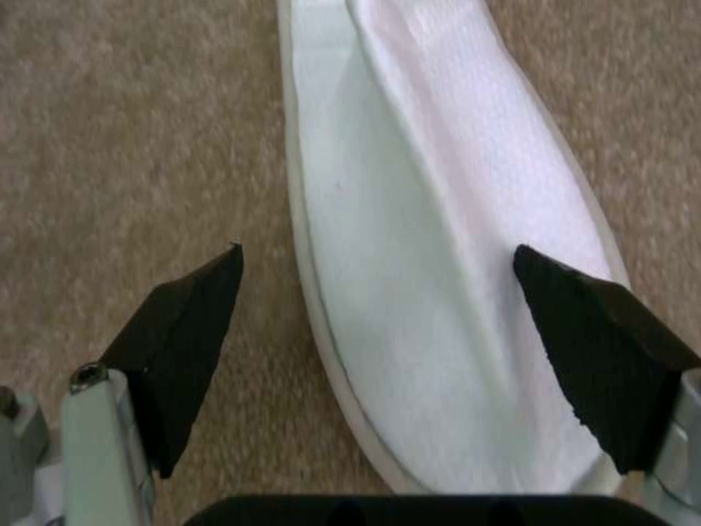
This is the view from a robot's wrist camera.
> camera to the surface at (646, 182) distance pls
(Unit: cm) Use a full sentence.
The estimated depth of the surface at (646, 182) from the camera is 14.4 centimetres.
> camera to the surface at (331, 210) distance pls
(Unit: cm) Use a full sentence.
The estimated depth of the surface at (331, 210) from the camera is 15.0 centimetres.
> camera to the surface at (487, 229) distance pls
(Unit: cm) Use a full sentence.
The estimated depth of the surface at (487, 229) from the camera is 13.8 centimetres.
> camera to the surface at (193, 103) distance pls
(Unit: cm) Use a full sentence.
The estimated depth of the surface at (193, 103) from the camera is 17.2 centimetres.
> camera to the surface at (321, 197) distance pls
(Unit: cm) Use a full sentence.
The estimated depth of the surface at (321, 197) from the camera is 15.2 centimetres.
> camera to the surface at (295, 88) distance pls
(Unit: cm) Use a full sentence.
The estimated depth of the surface at (295, 88) from the camera is 16.6 centimetres.
